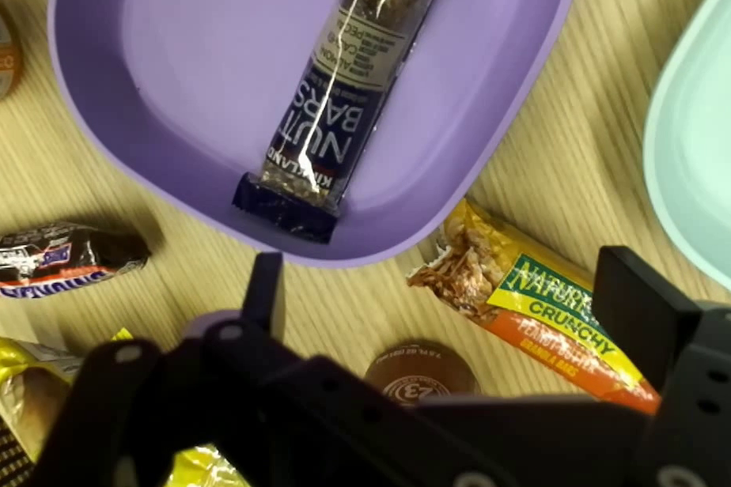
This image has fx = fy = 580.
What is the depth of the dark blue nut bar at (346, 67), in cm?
22.5
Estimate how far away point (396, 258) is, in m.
0.264
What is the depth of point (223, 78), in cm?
25.5
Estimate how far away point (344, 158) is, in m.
0.233
